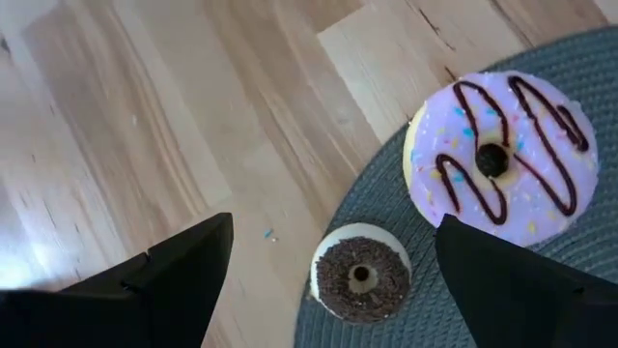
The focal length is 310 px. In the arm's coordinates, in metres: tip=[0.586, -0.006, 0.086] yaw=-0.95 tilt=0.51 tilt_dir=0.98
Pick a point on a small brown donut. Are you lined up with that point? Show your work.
Small brown donut: at (362, 276)
Going straight down, the gripper lands at: (350, 227)
Error right in the image ≈ 0.005 m
Error up in the image ≈ -0.023 m
Image right, in the arm's axes = (cos(yaw), sin(yaw)) = (cos(-0.95), sin(-0.95)) = (0.582, -0.813)
Image up, in the arm's axes = (-sin(yaw), cos(yaw)) = (0.813, 0.582)
Move = error right * image right + error up * image up = 0.005 * (0.582, -0.813) + (-0.023) * (0.813, 0.582) = (-0.016, -0.017) m
Target = tip + move = (0.586, -0.006) + (-0.016, -0.017) = (0.570, -0.023) m
Length of the move = sqrt((-0.016)^2 + (-0.017)^2) = 0.023 m
Lined up (within 0.02 m)? 0.023 >= 0.02, so no
